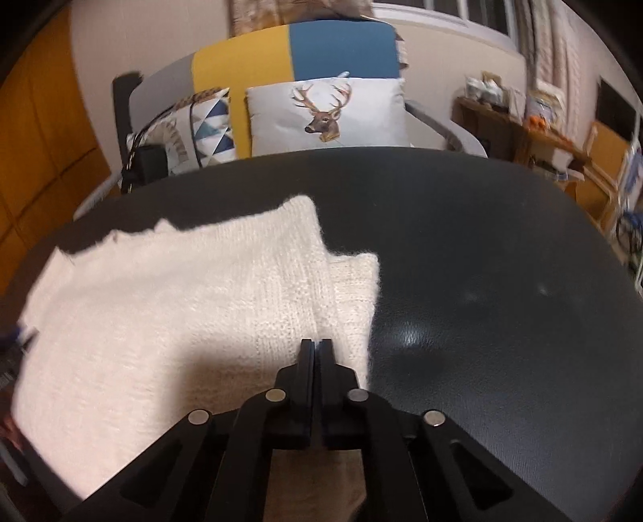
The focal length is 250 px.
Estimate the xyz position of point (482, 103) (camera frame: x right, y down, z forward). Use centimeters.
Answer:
(71.1, -75.6, 66.9)

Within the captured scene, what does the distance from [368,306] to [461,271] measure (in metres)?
0.08

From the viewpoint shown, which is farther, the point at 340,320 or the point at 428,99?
the point at 428,99

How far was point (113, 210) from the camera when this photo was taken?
1.153 ft

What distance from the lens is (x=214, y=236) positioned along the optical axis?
7.65 inches

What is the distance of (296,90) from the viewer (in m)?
0.59

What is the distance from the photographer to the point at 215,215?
25.1 cm

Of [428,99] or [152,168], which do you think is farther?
[428,99]

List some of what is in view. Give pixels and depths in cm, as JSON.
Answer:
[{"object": "sweater", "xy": [181, 301], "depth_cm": 14.4}]

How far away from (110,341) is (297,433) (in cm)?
14.5

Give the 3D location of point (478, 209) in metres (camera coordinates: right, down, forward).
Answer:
(0.167, -0.073, 0.209)

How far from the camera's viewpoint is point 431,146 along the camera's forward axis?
3.316 feet

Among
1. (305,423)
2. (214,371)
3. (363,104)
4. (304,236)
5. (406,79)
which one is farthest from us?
(406,79)

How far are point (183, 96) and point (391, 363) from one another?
106.2 cm

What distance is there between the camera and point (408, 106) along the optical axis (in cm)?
64.1

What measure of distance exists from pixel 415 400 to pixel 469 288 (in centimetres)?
9.0

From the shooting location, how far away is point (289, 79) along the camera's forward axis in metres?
0.63

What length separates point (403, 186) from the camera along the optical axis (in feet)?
0.80
